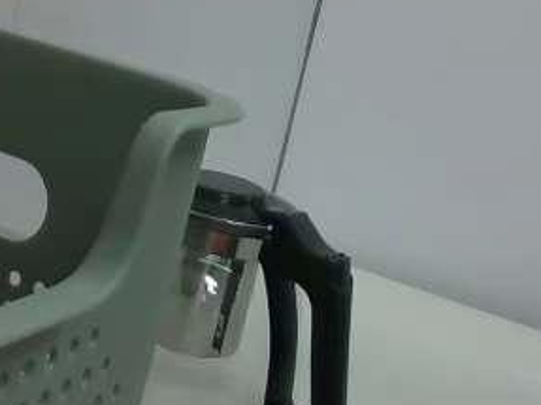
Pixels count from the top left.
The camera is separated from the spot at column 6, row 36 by 14.0 inches.
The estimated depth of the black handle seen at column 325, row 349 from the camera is 20.7 inches.
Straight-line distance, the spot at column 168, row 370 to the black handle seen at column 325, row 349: 3.3 inches.
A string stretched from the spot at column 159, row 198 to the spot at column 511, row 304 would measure 28.3 inches.
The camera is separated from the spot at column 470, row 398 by 28.3 inches.
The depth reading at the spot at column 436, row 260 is 37.6 inches.
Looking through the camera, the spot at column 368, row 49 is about 37.3 inches away.
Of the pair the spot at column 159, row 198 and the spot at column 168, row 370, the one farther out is the spot at column 168, row 370.
